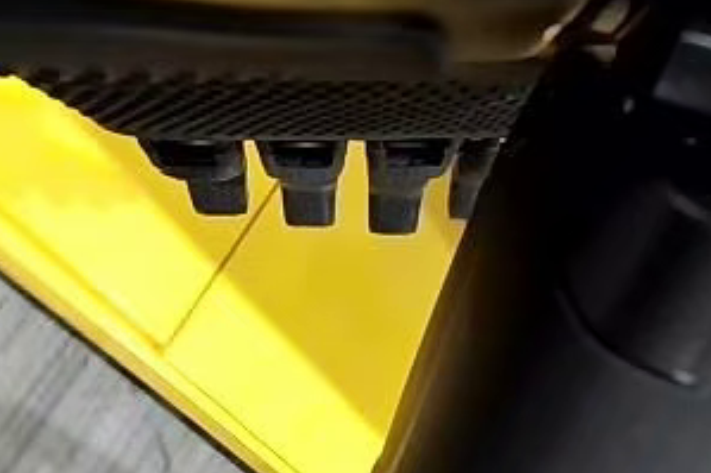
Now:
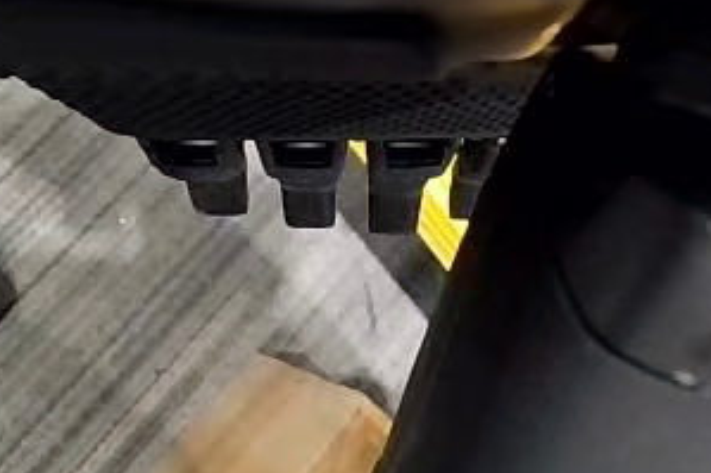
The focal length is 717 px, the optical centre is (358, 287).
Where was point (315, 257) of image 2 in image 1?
[108, 421]
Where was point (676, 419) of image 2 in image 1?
on the gripper
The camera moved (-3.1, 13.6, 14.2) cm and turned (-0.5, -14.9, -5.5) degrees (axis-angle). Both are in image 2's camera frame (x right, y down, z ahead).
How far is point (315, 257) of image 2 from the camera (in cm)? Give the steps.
In image 1: (108, 421)
Lens distortion: small
Corrected for the turn = (108, 421) rotated by (0.5, 14.9, 5.5) degrees = (293, 393)
Parallax in y = 393 - 257 = 136 px
Pixels from centre = 393 - 287 = 106 px
Depth = (focal length * move down - pixels from centre * move ahead) / parallax = (717 * 13.6 - 106 * 14.2) / 136 = (9751.2 - 1505.2) / 136 = 8246 / 136 = 60.6 cm
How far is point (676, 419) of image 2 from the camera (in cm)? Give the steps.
In image 1: it moves with the camera, so can't triangulate
Depth by eye ~ 5.4 cm
